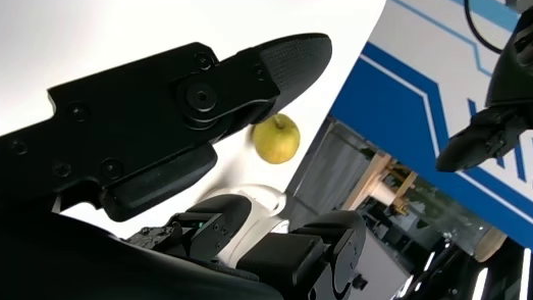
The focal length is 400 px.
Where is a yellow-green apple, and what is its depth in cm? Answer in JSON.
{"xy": [276, 139], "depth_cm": 48.0}
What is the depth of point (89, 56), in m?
0.255
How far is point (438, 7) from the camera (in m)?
1.095
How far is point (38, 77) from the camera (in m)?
0.235
